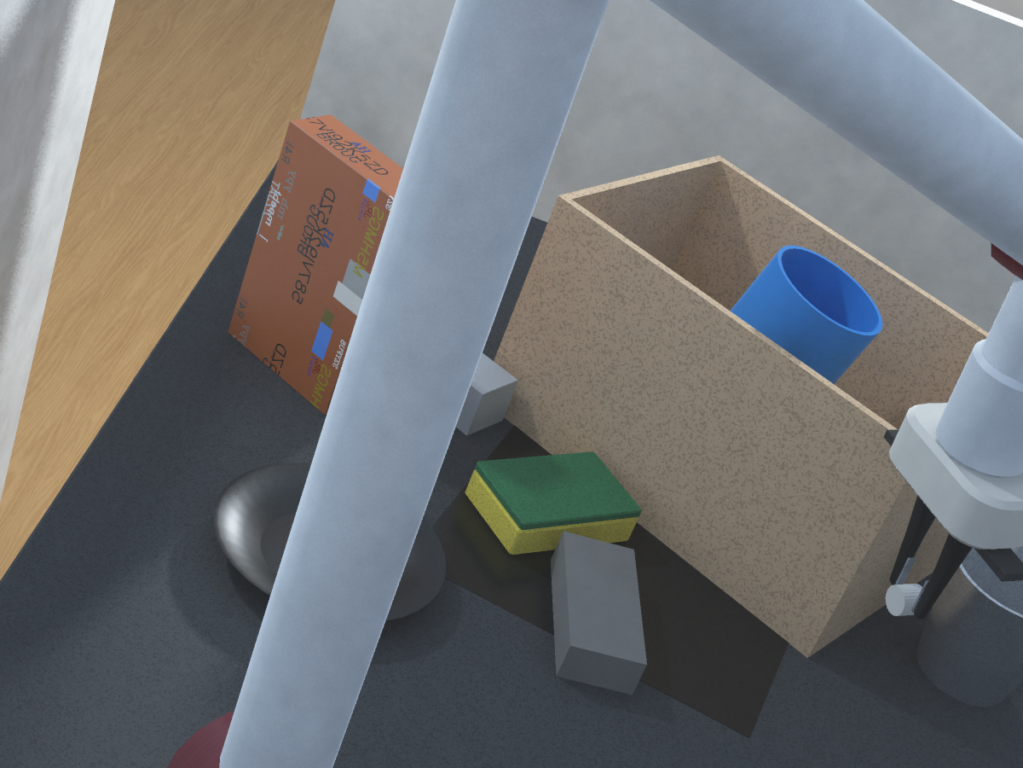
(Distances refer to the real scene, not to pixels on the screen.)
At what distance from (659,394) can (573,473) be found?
7.8 cm

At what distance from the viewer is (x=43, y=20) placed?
1.35 metres

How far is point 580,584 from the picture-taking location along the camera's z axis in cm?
111.1

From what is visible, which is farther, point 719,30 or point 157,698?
point 157,698

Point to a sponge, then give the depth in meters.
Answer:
(551, 500), 1.170 meters

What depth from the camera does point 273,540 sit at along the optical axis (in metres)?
1.08

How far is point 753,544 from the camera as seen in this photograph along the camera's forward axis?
3.857 feet

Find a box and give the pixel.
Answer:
(314, 254)

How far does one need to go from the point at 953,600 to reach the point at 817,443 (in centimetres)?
14.3

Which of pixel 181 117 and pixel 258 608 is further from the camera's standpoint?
pixel 181 117

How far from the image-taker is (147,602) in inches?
39.75

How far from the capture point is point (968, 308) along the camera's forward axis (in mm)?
1624

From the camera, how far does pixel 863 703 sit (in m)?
1.15

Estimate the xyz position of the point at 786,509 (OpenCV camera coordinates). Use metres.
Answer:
(0.175, 0.080, 1.153)

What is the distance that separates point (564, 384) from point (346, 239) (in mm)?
188

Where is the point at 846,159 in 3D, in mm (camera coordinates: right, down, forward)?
(291, -195, 1571)

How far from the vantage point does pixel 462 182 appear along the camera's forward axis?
57.6 centimetres

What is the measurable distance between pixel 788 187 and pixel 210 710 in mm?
827

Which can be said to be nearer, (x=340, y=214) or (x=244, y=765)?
(x=244, y=765)
